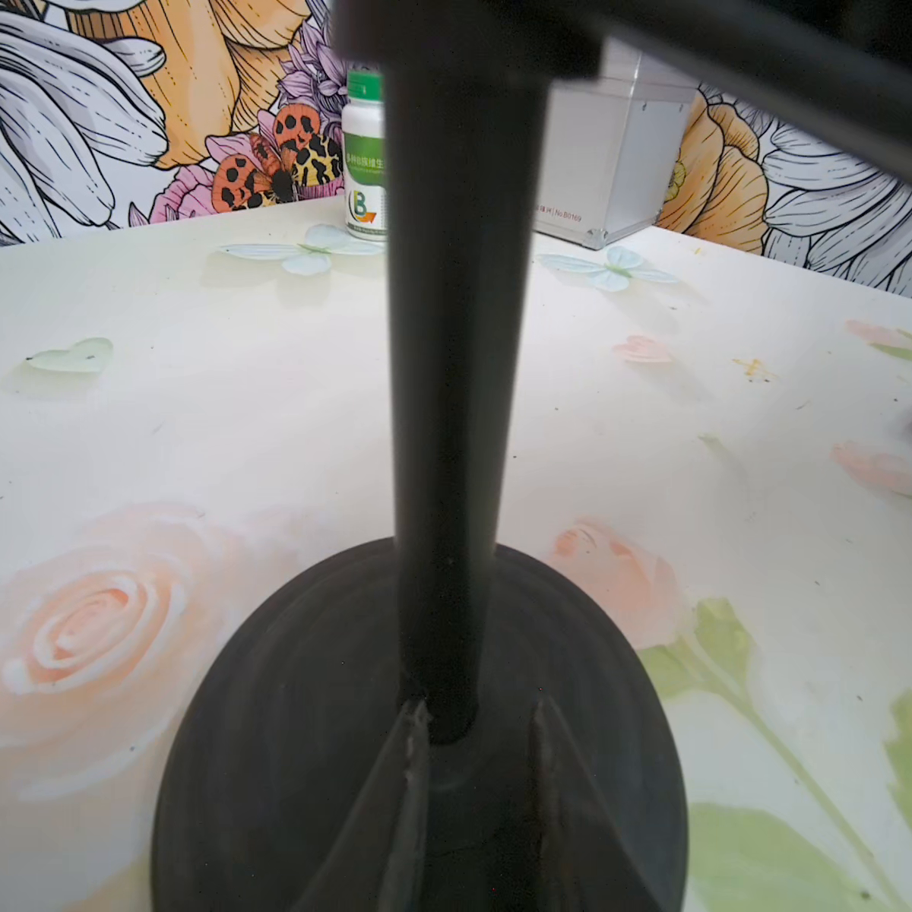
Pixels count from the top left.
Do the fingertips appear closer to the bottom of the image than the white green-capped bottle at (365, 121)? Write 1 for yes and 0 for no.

1

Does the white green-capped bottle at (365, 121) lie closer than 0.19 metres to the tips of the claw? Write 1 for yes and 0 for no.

0

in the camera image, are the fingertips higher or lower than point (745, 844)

higher

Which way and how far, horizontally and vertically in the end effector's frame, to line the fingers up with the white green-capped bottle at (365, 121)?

left 0.088 metres and up 0.115 metres

